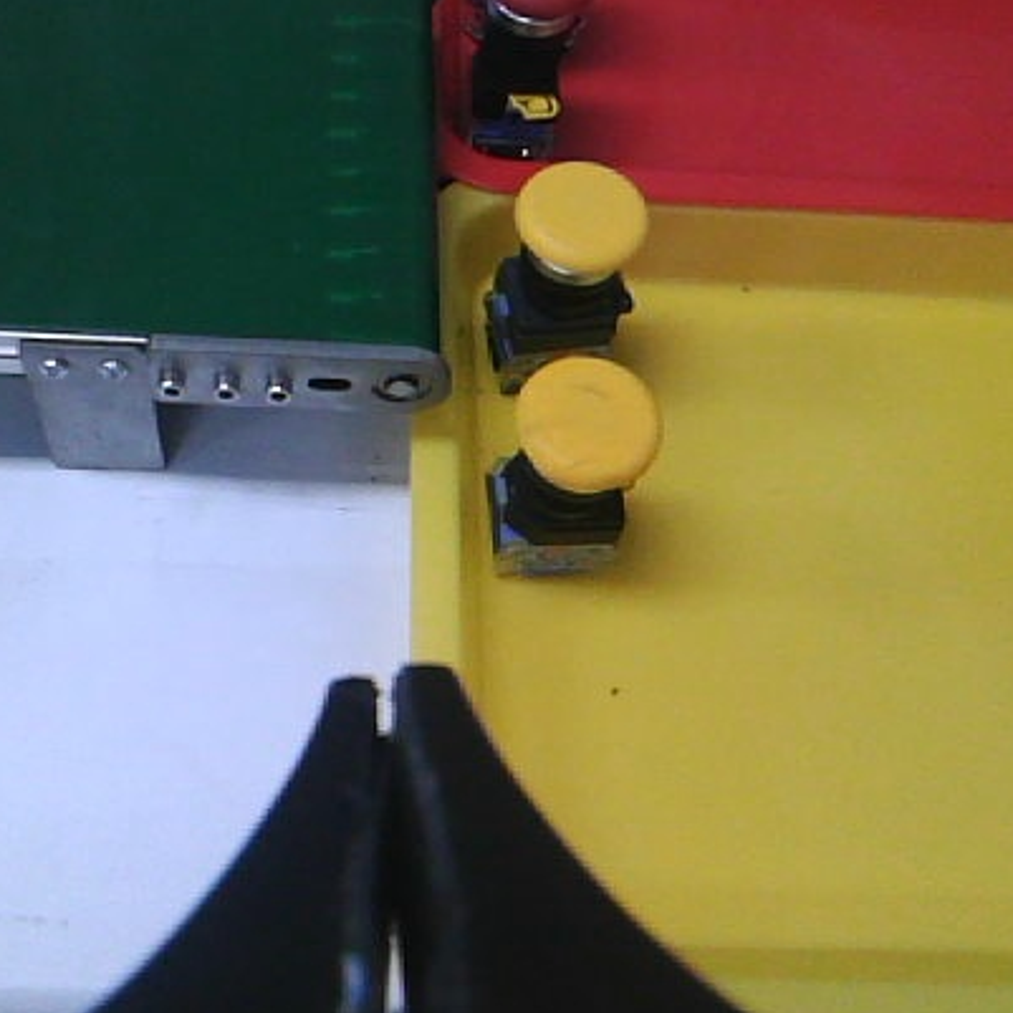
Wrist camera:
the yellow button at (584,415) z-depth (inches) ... 12.4
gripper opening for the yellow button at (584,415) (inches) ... 1.5
